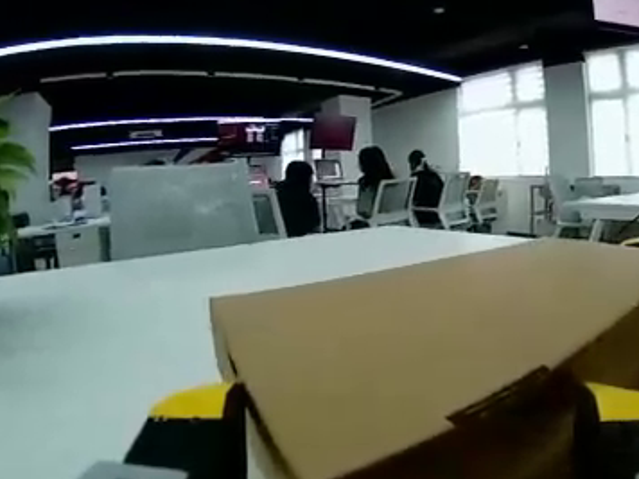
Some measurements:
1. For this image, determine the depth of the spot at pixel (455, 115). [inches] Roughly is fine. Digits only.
205
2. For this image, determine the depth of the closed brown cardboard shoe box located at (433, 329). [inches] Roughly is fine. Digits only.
6
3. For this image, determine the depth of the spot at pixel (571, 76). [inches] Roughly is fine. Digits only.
147
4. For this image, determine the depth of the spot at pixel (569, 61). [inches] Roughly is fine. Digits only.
146
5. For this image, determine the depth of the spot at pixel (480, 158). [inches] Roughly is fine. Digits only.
202
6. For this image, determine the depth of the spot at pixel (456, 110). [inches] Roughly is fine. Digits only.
206
